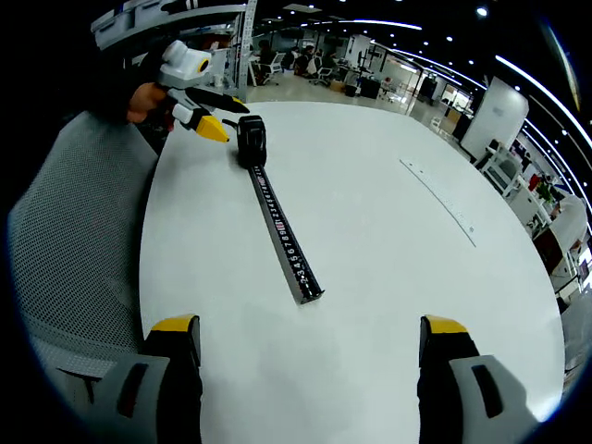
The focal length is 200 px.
Camera-to-point (463,283) range? Answer: 24.8 cm
does the camera sit more than 9 cm from point (264,308) Answer: yes
Of the two, point (260,141) and point (236,341), which is closest to the camera? Answer: point (236,341)
